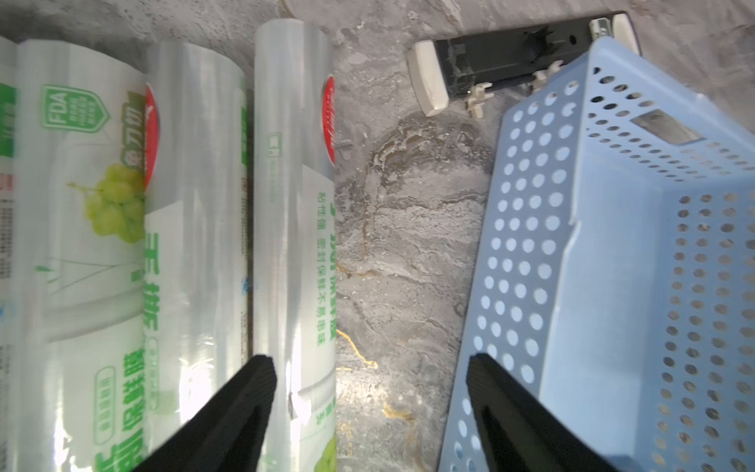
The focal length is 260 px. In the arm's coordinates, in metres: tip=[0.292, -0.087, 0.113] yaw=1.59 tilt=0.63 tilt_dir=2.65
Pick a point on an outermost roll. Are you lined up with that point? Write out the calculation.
Outermost roll: at (293, 183)
Going straight down, the gripper lands at: (336, 322)
Error right in the picture ≈ -0.026 m
Error up in the picture ≈ 0.074 m
Picture right, in the arm's axes = (cos(yaw), sin(yaw)) = (cos(1.59), sin(1.59)) = (-0.019, 1.000)
Picture up, in the arm's axes = (-sin(yaw), cos(yaw)) = (-1.000, -0.019)
Move = error right × picture right + error up × picture up = -0.026 × (-0.019, 1.000) + 0.074 × (-1.000, -0.019) = (-0.074, -0.027) m
New position = tip + move = (0.292, -0.087) + (-0.074, -0.027) = (0.218, -0.114) m
Length of the move = √((-0.074)² + (-0.027)²) = 0.079 m
Lined up (within 0.02 m)? 0.079 ≥ 0.02, so no
